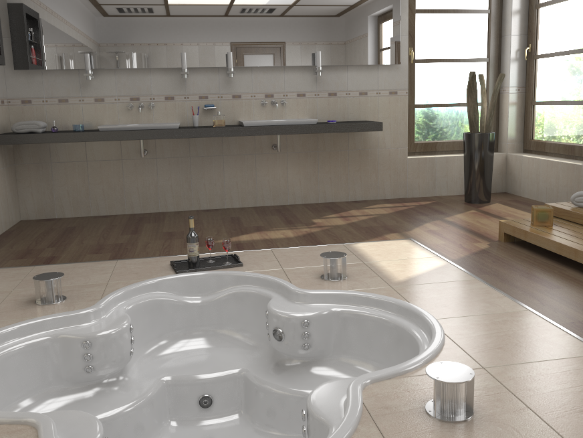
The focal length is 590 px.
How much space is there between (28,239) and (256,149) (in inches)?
83.5

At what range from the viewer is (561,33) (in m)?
5.33

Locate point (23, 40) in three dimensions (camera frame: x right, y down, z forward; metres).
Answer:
(-2.24, -1.49, 4.98)

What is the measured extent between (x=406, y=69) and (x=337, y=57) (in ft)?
2.36

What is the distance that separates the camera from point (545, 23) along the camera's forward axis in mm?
5539

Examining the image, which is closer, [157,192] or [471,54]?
[157,192]

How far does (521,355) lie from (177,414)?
1742 millimetres

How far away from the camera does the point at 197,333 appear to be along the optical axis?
11.2 feet

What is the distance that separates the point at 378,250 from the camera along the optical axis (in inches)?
154

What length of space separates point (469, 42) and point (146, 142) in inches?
132

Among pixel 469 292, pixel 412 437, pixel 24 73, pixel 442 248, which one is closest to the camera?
pixel 412 437

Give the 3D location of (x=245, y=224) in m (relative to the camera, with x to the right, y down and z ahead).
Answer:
(-0.37, 0.05, 4.85)

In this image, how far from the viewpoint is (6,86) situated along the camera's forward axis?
510 cm

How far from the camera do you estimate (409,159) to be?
231 inches

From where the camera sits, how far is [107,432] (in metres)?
2.73

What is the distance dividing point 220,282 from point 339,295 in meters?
0.78

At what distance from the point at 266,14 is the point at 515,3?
249 centimetres

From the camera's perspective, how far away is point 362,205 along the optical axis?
5553 millimetres

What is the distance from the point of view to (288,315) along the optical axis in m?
2.92

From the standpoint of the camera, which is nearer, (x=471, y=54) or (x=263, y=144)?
(x=263, y=144)

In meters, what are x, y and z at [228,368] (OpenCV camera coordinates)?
(-0.33, 0.78, 3.14)

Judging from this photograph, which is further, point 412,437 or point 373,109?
point 373,109

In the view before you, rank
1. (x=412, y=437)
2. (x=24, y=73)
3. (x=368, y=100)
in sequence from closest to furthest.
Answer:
(x=412, y=437) < (x=24, y=73) < (x=368, y=100)
